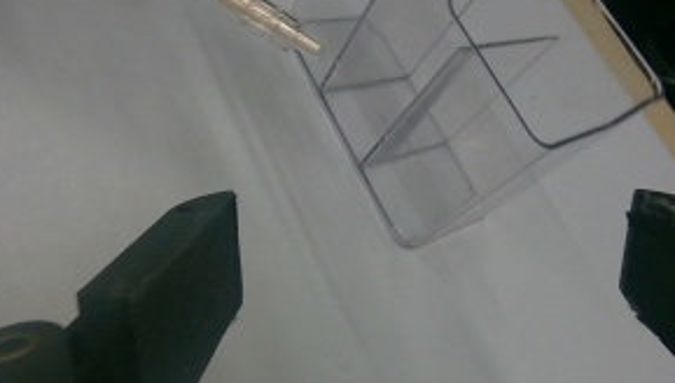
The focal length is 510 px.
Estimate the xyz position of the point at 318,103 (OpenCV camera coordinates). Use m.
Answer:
(-0.008, -0.041, 0.238)

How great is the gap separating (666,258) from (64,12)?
22.5 cm

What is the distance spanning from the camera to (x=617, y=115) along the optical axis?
172 mm

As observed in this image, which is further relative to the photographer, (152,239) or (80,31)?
(80,31)

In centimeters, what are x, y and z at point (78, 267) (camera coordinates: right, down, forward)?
(-8.2, 2.4, 16.8)

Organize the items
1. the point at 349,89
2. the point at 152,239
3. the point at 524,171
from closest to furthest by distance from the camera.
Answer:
the point at 152,239, the point at 524,171, the point at 349,89

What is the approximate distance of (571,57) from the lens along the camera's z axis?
186 mm

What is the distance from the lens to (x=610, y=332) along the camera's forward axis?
9.35 inches

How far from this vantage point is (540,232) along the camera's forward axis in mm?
251

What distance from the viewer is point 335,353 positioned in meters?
0.185

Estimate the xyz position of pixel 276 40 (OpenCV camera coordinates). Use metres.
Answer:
(-0.021, -0.053, 0.179)

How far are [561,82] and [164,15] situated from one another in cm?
17.1

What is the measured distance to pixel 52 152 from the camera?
7.19 inches

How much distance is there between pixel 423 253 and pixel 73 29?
169 millimetres

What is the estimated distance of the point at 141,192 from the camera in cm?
18.7

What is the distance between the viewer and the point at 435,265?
0.719 ft

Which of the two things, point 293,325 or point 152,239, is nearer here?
point 152,239

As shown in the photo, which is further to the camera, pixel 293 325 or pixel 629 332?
pixel 629 332

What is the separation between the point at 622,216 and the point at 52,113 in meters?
0.288

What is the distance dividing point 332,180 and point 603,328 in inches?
5.96

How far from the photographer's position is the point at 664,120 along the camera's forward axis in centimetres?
35.7

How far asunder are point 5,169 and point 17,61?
4.5 centimetres

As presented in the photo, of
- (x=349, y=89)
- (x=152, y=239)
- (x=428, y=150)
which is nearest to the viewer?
(x=152, y=239)
